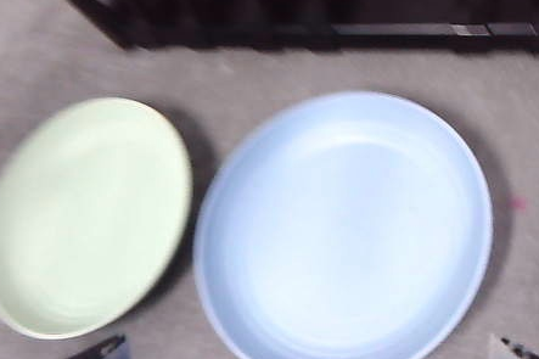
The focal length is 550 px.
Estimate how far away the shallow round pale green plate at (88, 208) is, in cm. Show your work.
Physical span: about 19.7 cm
Edge pixels: (27, 334), (141, 105)
Span in pixels = sqrt((141 - 27)^2 + (334 - 105)^2) = 256 px
Distance from the camera = focal length * physical span / span in pixels = 550 * 19.7 / 256 = 42.3 cm
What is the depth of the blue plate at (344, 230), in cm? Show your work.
Physical span: about 19.8 cm
Edge pixels: (196, 240), (490, 240)
Span in pixels = 490 - 196 = 294 px
Distance from the camera = focal length * physical span / span in pixels = 550 * 19.8 / 294 = 37.0 cm
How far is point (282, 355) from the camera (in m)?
0.367
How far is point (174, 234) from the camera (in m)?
0.404
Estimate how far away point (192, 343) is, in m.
0.395
